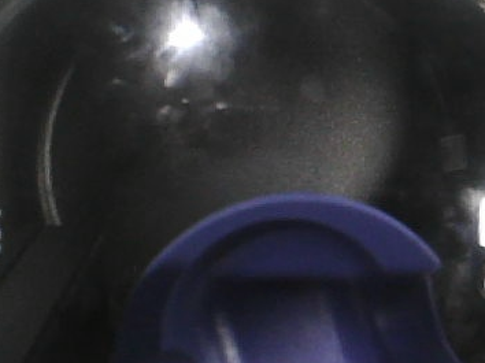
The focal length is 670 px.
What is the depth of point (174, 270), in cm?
10.0
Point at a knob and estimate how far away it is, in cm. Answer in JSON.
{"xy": [293, 355], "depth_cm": 10.9}
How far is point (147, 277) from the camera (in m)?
0.100
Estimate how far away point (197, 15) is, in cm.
19.4
